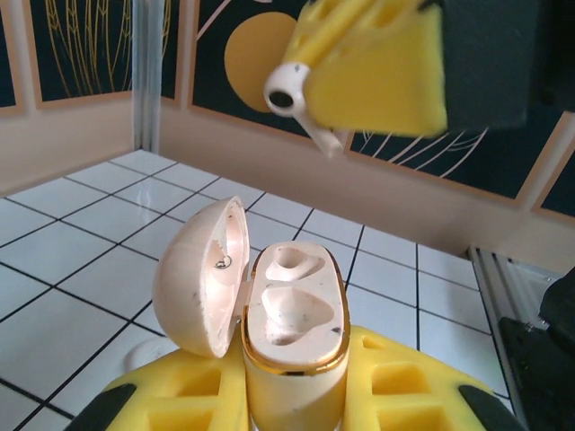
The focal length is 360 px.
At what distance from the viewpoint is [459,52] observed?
0.089 meters

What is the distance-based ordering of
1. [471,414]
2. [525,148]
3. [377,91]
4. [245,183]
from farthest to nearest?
1. [245,183]
2. [525,148]
3. [377,91]
4. [471,414]

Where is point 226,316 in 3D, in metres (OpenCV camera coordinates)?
(-0.013, 0.021, 0.076)

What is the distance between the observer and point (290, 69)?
0.342 ft

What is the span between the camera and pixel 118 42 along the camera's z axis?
66.8 centimetres

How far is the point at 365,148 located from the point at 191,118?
0.377m

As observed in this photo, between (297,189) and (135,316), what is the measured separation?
0.451 m

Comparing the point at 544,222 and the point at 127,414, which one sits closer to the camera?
the point at 127,414

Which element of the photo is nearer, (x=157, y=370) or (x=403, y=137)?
(x=157, y=370)

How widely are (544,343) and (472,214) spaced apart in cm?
31.8

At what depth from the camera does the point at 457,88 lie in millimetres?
94

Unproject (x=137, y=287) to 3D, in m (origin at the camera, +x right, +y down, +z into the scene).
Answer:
(-0.172, 0.081, 0.410)

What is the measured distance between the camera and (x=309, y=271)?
3.71 inches

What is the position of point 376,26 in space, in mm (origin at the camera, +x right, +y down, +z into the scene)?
(25, -52, 97)

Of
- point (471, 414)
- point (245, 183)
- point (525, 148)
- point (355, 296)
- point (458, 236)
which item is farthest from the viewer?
point (245, 183)

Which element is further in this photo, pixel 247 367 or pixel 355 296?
pixel 355 296

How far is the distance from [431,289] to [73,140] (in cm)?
66.5

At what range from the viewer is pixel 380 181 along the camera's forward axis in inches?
27.25

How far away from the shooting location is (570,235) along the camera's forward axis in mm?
621

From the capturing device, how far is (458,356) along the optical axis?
0.418m

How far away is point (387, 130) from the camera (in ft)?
0.336

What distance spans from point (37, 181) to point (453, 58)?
689 mm

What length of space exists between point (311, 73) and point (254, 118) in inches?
25.49
